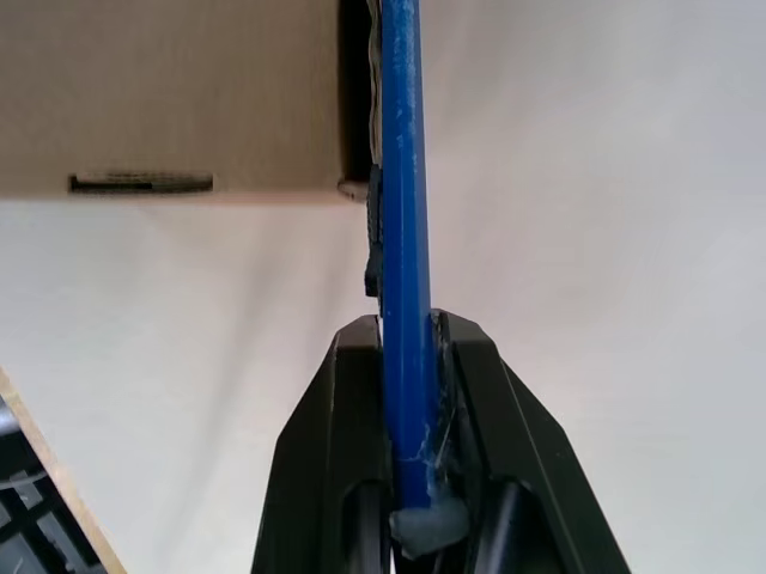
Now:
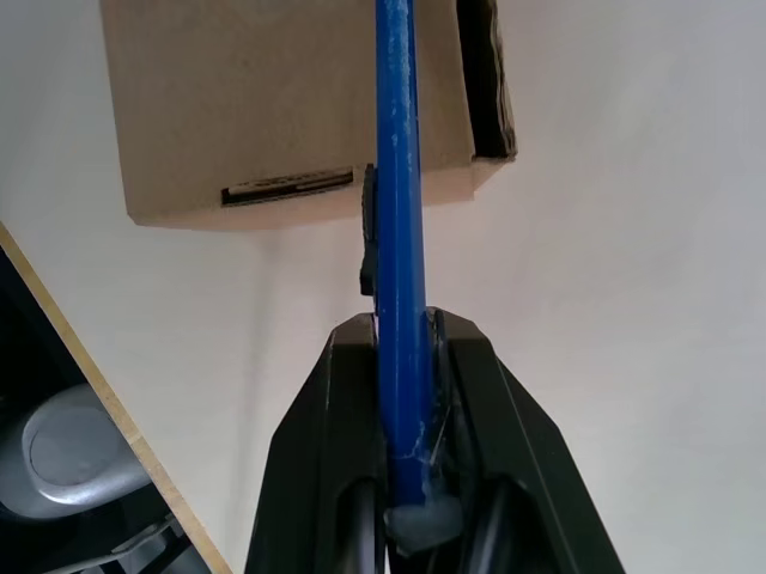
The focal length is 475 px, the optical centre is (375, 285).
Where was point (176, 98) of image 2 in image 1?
[18, 59]
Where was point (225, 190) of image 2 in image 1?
[73, 177]
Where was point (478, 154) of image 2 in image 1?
[347, 178]
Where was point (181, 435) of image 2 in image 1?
[62, 397]
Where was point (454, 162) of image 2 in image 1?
[319, 183]
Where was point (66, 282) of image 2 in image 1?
out of view
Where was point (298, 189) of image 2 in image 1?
[152, 187]
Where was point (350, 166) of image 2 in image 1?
[209, 172]
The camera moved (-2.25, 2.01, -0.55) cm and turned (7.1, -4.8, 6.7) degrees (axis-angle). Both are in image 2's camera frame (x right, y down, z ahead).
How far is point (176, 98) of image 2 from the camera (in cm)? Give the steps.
Same point in image 1: (18, 59)
Lens distortion: small
Without the rotation = (18, 59) rotated by (-7.1, 4.8, -6.7) degrees = (72, 174)
Parallax in x = 72 − 176 = -104 px
Pixels from centre = 72 − 375 = -303 px
Depth = (focal length × move right − pixels from centre × move ahead) / parallax = (475 × (-2.25) − (-303) × (-0.55)) / (-104) = (-1068.75 − 166.65) / (-104) = -1235.4 / (-104) = 11.9 cm
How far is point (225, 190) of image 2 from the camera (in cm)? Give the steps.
Same point in image 1: (73, 177)
Lens distortion: small
Without the rotation = (73, 177) rotated by (-7.1, 4.8, -6.7) degrees = (124, 272)
Parallax in x = 124 − 225 = -101 px
Pixels from centre = 124 − 375 = -251 px
Depth = (focal length × move right − pixels from centre × move ahead) / parallax = (475 × (-2.25) − (-251) × (-0.55)) / (-101) = (-1068.75 − 138.05) / (-101) = -1206.8 / (-101) = 11.9 cm
